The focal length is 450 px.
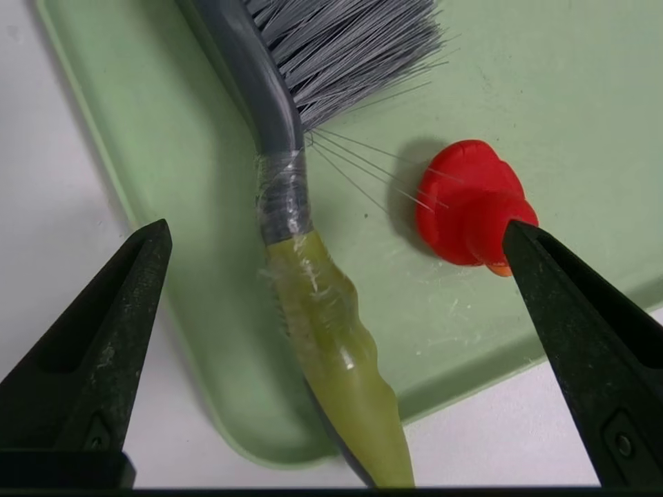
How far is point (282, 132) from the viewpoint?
0.467ft

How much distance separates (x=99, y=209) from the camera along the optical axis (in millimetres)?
169

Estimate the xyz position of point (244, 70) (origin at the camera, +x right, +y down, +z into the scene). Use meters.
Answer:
(-0.027, -0.055, 0.135)

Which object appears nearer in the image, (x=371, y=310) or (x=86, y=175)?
(x=86, y=175)

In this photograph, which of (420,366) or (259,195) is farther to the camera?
(420,366)

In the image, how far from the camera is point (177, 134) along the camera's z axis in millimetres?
172

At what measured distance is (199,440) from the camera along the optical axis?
7.19 inches

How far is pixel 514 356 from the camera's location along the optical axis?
0.204 metres

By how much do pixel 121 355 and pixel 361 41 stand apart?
4.82 inches

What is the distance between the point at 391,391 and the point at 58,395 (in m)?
0.126

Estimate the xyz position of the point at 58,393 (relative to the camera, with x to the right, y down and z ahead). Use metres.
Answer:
(-0.043, 0.023, 0.066)

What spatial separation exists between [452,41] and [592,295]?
13.9 centimetres

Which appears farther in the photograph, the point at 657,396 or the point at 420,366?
the point at 420,366

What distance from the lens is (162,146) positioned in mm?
171

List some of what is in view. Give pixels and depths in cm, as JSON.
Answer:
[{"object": "green tray", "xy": [550, 103], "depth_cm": 20.5}, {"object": "red toy", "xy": [470, 203], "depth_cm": 17.1}, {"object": "brush", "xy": [301, 173], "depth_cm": 14.9}]

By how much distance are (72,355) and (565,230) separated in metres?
0.206

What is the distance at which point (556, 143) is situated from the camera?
0.679 feet

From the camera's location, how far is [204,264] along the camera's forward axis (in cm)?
17.7
